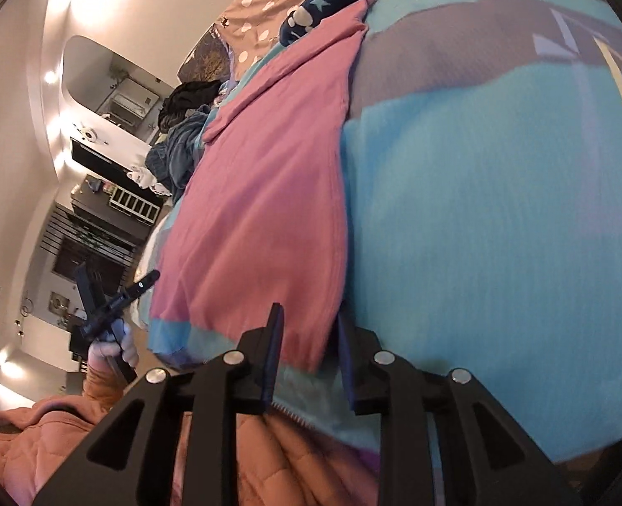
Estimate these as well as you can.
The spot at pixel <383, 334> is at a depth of 102 mm.
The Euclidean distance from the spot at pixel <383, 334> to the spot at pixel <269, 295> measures 75 mm.
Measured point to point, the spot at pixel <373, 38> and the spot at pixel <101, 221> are 4878 mm apart.
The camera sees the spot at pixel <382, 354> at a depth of 78 mm.
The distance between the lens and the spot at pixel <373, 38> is 202 mm.
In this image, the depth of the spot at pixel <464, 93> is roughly 105 mm.
